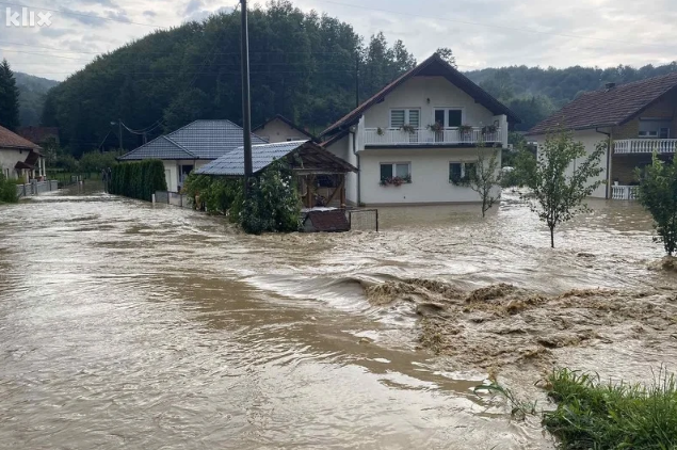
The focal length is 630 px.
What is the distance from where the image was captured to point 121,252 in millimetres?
14680

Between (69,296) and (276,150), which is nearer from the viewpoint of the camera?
(69,296)

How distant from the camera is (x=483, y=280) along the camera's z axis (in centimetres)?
1080

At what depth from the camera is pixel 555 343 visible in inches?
281

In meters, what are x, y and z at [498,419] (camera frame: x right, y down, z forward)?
(1.29, 1.56, 5.04)

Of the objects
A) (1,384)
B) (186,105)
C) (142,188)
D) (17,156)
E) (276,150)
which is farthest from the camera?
(186,105)

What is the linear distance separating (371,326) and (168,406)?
127 inches

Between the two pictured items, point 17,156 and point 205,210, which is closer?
point 205,210

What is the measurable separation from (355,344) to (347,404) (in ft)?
5.82

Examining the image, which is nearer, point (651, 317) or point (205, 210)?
point (651, 317)

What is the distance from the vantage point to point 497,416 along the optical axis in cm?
510

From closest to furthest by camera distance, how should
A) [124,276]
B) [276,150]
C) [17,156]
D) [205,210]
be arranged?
[124,276]
[276,150]
[205,210]
[17,156]

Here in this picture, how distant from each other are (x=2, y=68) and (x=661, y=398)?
88.3 metres

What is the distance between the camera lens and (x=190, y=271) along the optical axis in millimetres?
12086

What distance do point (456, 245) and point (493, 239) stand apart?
7.46 ft

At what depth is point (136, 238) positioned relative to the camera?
57.8 feet

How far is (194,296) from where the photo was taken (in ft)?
32.0

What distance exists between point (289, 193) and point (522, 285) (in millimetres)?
9780

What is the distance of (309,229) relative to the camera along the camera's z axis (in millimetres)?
19000

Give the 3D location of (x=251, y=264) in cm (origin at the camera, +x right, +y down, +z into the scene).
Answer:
(-179, 82, 1286)

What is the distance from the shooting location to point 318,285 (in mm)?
10562

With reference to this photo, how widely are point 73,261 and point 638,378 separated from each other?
11.1m

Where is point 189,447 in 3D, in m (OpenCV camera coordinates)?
(-1.13, 1.68, 4.73)
